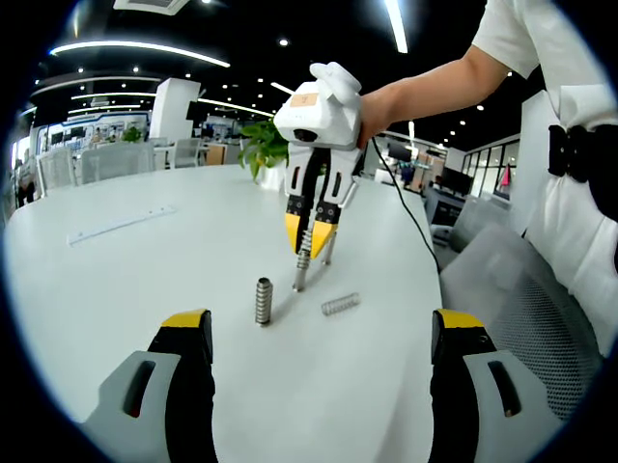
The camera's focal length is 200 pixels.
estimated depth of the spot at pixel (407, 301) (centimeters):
27.3
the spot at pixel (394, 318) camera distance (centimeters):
23.6
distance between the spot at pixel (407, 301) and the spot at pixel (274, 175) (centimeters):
60.8
